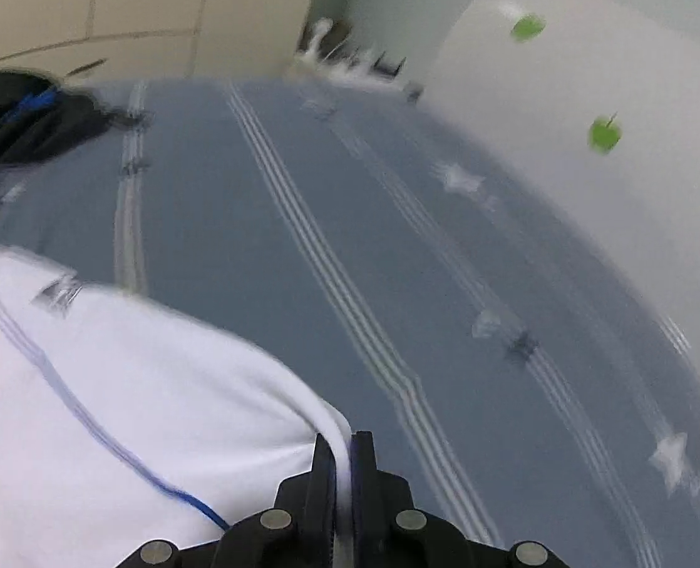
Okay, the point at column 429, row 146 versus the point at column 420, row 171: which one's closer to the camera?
The point at column 420, row 171
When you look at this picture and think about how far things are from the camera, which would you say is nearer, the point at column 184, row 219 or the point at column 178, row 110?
The point at column 184, row 219
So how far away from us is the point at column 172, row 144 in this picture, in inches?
17.8 inches
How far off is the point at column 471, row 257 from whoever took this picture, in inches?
17.5 inches
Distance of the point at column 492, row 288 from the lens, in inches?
16.2 inches
